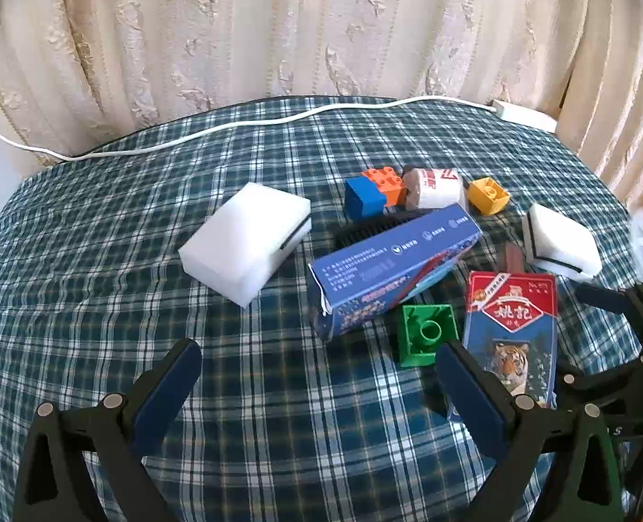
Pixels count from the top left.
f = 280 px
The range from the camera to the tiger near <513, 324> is 12.5cm.
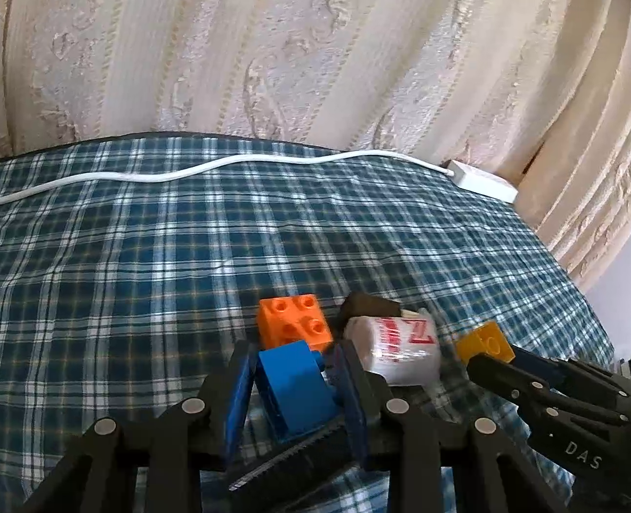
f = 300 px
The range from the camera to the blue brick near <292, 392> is 9.5cm.
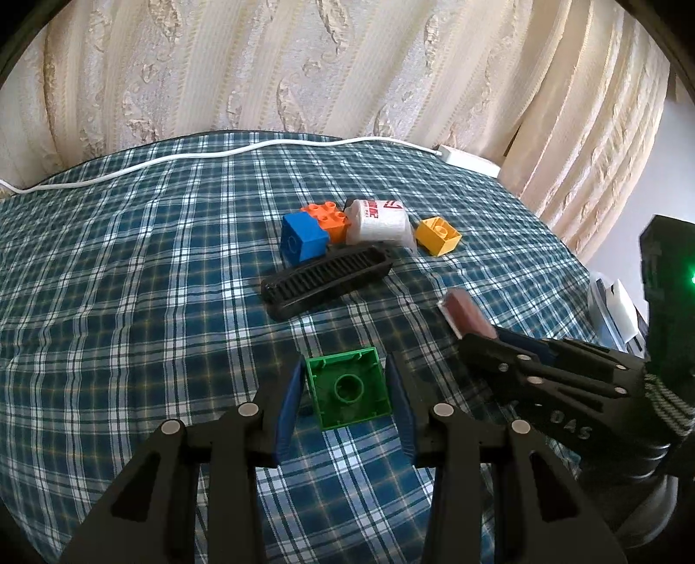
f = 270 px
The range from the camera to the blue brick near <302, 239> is 16.2cm.
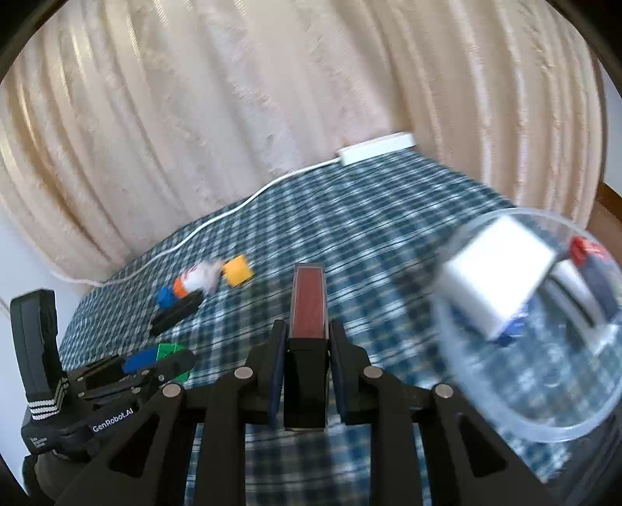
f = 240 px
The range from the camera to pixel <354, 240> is 28.6cm.
